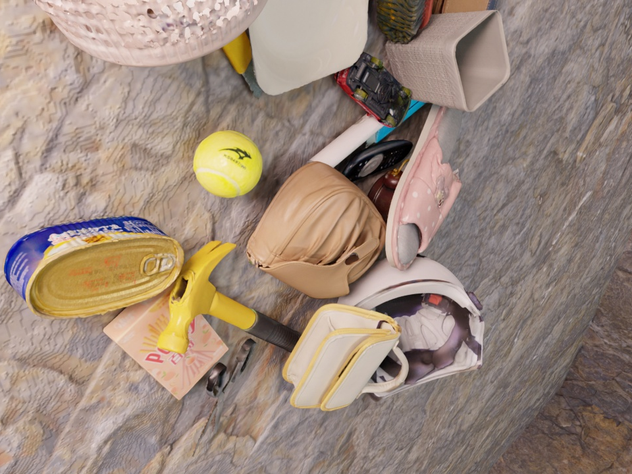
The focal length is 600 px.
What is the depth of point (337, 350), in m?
0.80
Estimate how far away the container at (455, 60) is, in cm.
72.2
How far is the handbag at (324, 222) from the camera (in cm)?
73.1
